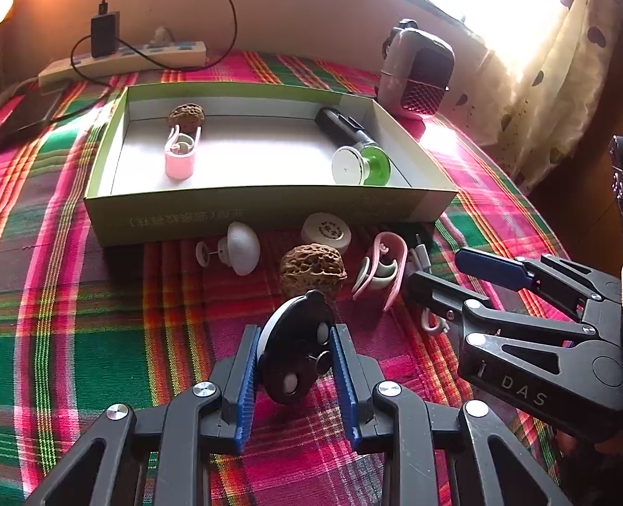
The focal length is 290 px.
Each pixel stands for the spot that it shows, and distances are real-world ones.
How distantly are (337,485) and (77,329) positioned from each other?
13.5 centimetres

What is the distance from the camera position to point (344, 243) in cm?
15.3

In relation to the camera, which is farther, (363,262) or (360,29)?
(360,29)

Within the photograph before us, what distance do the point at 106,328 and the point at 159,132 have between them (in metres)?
0.164

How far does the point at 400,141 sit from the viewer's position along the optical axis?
0.249 m

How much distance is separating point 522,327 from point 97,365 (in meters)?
0.183

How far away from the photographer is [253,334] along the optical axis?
0.341 feet

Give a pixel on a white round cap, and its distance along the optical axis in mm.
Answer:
(326,232), 154 mm

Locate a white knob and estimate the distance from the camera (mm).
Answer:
(243, 247), 129 mm

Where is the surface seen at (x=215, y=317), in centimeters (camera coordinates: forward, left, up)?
(12.7, 4.4, -2.9)

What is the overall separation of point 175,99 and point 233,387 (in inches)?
9.09

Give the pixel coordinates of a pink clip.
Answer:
[378, 271]

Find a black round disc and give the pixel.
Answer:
[295, 356]

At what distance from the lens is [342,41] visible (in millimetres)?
466

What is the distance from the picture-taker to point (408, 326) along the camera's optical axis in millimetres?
155

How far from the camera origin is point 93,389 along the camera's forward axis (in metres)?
0.088

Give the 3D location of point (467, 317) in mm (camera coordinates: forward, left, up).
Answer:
(118, -72, -29)

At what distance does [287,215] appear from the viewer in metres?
0.159

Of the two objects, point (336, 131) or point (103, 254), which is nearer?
point (103, 254)

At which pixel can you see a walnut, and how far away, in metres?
(312, 269), 0.129 metres

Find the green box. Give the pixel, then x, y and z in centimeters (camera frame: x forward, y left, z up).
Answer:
(266,214), at (15.3, 2.4, 2.0)

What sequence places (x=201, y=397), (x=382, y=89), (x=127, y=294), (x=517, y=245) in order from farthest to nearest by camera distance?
(x=382, y=89) > (x=517, y=245) > (x=127, y=294) > (x=201, y=397)

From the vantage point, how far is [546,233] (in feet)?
1.018
